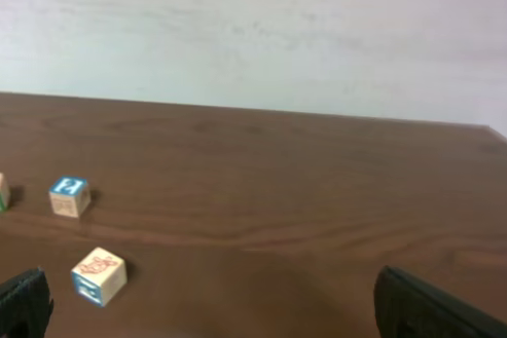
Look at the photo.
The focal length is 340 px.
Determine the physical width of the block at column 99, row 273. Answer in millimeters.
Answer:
38 mm
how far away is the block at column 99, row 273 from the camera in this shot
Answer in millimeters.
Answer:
264 mm
